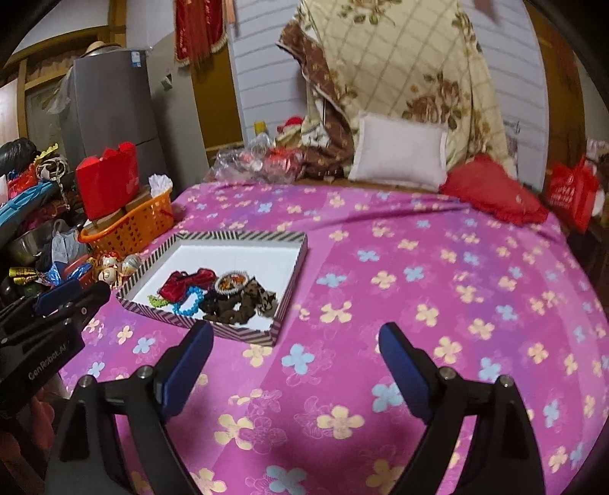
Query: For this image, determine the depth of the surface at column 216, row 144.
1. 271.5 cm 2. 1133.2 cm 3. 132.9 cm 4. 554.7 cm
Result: 3
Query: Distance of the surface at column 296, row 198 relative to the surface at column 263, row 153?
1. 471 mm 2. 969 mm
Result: 1
